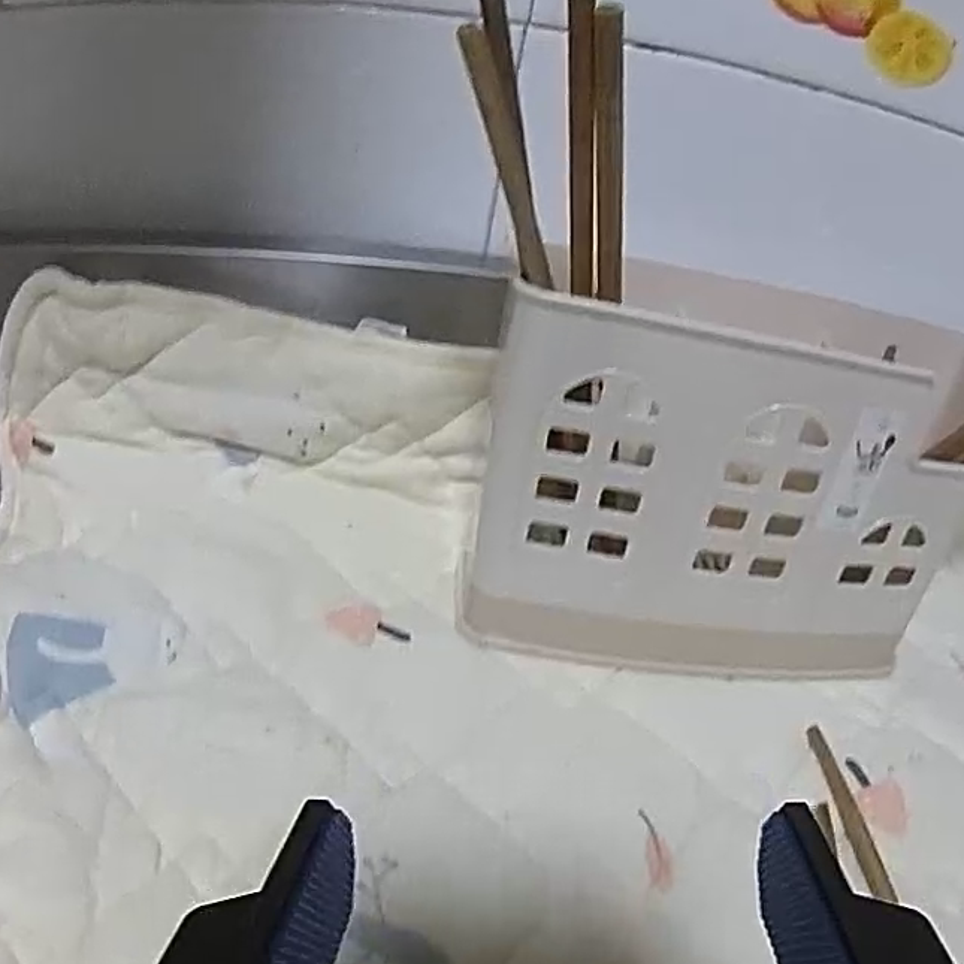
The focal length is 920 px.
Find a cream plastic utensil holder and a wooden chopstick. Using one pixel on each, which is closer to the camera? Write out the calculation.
Cream plastic utensil holder: at (700, 496), depth ≈ 31.8 cm
Wooden chopstick: at (609, 18), depth ≈ 19.7 cm
Comparison: 19.7 < 31.8
Closer to the camera: wooden chopstick
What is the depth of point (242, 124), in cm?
34.2
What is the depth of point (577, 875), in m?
0.276
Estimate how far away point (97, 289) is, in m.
0.326
